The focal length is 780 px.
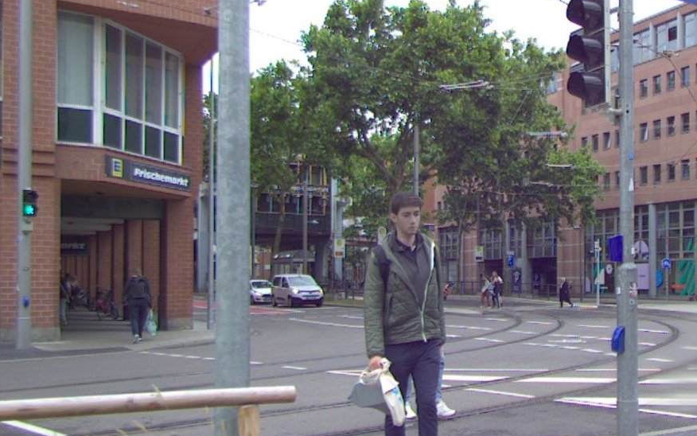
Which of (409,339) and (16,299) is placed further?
(16,299)

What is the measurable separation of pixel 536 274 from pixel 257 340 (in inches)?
2205

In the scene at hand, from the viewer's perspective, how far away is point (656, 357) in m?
13.0

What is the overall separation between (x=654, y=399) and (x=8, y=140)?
15.1 m

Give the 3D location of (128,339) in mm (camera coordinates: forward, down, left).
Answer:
(18796, 2666, 4851)

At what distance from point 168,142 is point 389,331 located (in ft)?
60.7

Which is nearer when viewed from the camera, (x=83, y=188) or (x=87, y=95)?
(x=87, y=95)

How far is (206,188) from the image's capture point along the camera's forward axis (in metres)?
3.99

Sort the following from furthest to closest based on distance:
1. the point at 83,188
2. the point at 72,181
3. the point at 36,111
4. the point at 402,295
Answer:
the point at 83,188 → the point at 72,181 → the point at 36,111 → the point at 402,295

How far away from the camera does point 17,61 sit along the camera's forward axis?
17877 millimetres

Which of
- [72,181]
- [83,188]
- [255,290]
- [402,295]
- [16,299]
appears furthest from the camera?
[255,290]

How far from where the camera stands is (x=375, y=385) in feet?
15.7

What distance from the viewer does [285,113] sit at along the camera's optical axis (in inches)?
2183

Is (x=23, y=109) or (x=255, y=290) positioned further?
(x=255, y=290)

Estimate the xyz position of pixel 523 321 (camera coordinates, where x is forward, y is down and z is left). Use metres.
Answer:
(23.53, 3.06, -5.41)

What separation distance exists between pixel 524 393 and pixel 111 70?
49.5ft

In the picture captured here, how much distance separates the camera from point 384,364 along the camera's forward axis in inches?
197

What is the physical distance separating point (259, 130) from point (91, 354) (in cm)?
4152

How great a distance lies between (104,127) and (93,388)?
10.7 meters

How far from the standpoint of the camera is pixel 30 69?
1884cm

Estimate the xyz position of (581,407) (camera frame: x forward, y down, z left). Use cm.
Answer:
(823, 200, -255)

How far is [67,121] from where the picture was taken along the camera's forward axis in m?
19.8

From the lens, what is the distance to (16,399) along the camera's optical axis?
1003 centimetres
